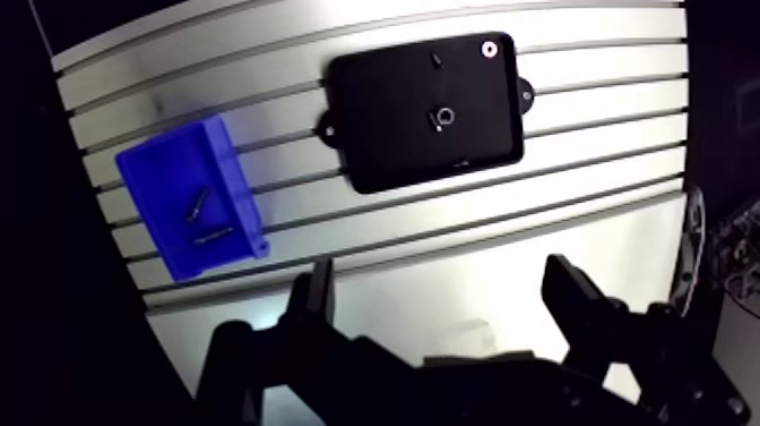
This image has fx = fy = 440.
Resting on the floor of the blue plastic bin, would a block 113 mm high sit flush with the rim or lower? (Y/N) N
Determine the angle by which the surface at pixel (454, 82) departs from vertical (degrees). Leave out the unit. 89
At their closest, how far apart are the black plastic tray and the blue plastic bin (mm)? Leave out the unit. 88
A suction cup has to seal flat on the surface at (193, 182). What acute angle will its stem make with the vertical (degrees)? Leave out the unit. 1
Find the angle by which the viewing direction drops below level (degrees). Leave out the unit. 66
